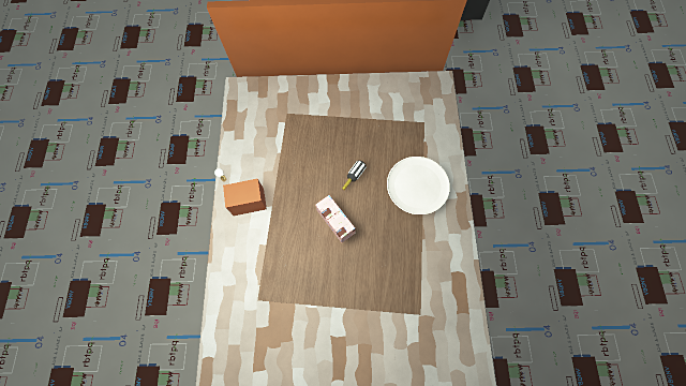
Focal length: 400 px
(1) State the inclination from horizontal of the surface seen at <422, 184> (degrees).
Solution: 0
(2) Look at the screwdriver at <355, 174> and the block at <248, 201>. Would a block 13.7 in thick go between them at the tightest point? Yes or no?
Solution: no
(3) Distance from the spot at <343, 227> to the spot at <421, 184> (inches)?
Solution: 8.9
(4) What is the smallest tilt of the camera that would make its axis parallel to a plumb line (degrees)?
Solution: 20
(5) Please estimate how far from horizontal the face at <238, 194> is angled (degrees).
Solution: 0
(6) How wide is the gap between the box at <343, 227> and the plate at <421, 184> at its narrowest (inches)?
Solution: 4.6
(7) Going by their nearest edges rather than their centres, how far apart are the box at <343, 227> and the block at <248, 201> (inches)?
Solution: 4.7
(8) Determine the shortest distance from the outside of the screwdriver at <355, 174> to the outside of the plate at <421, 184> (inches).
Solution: 2.2
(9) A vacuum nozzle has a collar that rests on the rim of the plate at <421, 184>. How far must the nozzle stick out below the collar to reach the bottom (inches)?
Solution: 0.4
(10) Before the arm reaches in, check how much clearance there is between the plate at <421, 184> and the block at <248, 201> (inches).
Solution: 11.4
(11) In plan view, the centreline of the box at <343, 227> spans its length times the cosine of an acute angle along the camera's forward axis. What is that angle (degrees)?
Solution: 34
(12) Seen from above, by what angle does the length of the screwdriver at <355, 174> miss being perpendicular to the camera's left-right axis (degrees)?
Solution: 38
